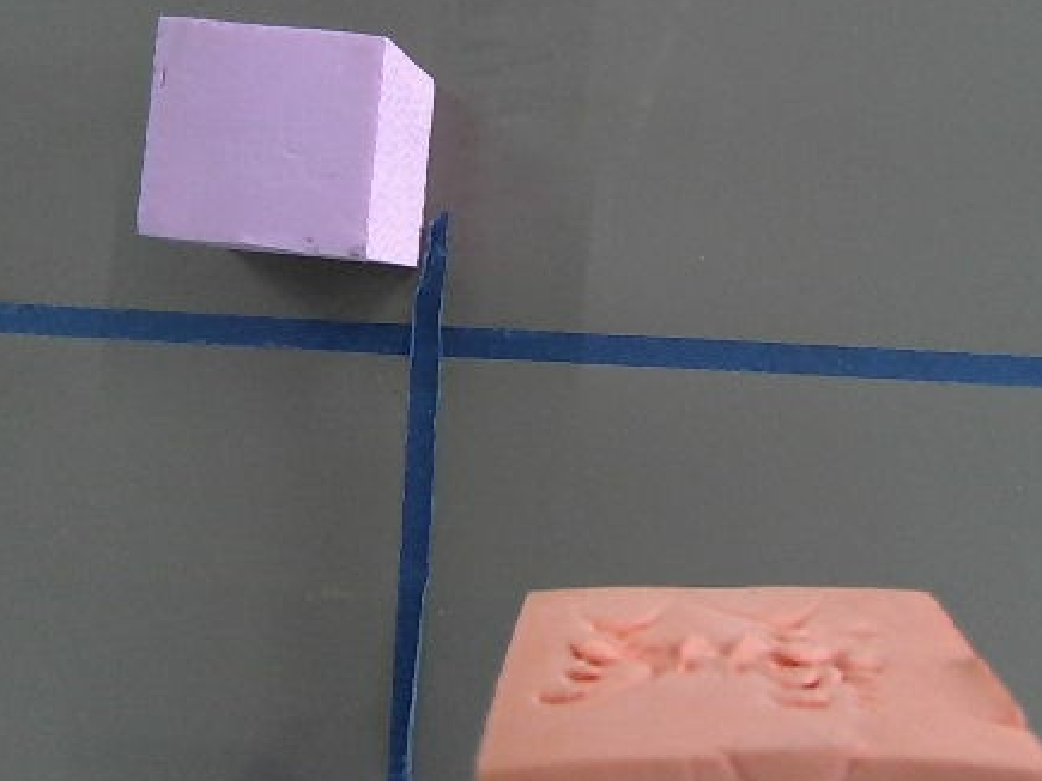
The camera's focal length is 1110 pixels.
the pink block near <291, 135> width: 3.0in
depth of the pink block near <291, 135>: 11.6in
